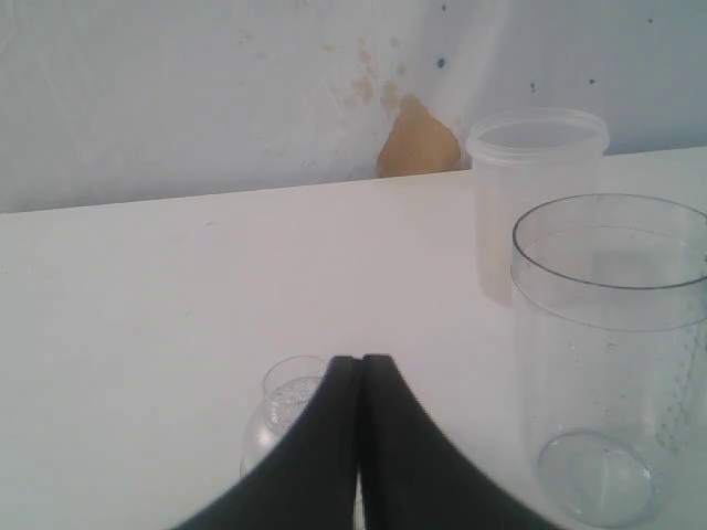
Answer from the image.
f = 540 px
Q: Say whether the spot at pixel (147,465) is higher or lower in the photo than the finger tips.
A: lower
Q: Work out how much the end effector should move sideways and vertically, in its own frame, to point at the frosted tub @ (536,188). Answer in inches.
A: right: 5.0, then down: 1.1
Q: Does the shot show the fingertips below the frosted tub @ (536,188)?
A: yes
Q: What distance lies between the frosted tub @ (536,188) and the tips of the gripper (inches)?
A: 11.9
